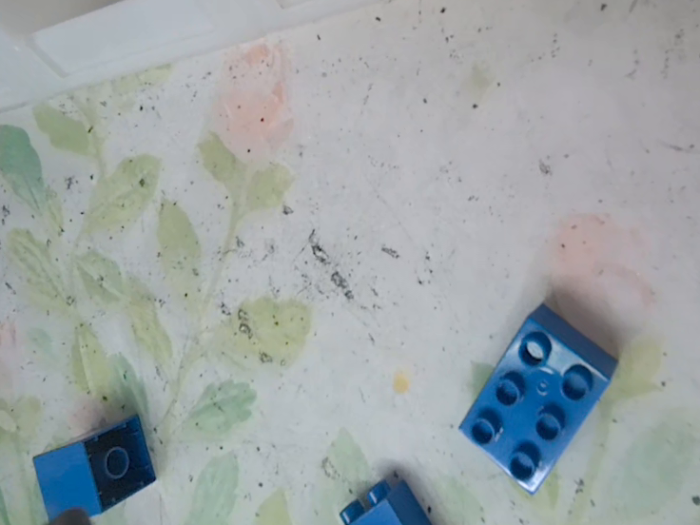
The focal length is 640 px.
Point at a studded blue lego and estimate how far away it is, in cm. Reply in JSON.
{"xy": [554, 375], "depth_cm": 20.9}
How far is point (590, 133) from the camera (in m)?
0.220
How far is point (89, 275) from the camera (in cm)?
32.8
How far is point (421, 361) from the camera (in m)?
0.249
